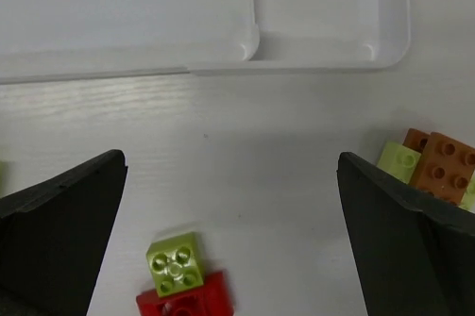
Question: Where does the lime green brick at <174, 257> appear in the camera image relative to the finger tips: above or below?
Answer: below

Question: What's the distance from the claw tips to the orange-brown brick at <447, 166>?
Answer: 0.157 m

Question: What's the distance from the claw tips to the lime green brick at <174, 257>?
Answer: 0.130 m

